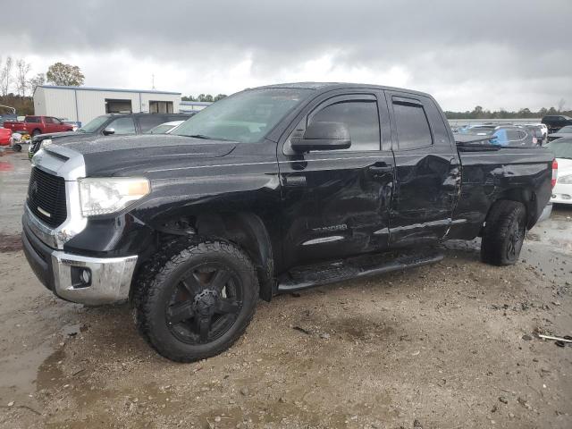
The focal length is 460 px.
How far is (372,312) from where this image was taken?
3994 millimetres

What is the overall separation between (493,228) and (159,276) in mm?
3886

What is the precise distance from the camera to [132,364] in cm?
307

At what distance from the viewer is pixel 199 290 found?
296cm

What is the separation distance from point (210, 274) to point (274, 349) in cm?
76

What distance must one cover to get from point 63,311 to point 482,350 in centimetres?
336

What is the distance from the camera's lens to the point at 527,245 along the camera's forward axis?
6.54 m

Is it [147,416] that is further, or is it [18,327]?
[18,327]

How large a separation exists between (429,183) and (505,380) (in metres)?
1.78

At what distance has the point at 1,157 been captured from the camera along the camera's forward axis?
19.7 meters

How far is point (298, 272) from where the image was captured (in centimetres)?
366

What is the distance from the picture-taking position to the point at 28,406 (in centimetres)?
260

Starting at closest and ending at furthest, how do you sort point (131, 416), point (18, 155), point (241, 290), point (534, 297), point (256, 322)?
point (131, 416) < point (241, 290) < point (256, 322) < point (534, 297) < point (18, 155)

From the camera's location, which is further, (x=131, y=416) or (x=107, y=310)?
(x=107, y=310)

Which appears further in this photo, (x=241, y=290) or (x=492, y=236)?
(x=492, y=236)

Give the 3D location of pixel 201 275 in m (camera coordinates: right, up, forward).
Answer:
(-0.56, -0.41, 3.03)

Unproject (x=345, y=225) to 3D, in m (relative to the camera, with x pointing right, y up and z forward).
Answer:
(0.47, -0.09, 3.62)

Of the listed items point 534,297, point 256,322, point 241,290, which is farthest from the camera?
point 534,297

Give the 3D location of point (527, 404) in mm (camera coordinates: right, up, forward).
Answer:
(1451, -1140, 2744)

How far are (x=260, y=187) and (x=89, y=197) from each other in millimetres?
1075

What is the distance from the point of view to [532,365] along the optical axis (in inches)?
125

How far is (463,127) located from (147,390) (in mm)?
26715

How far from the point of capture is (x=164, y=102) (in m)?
42.2
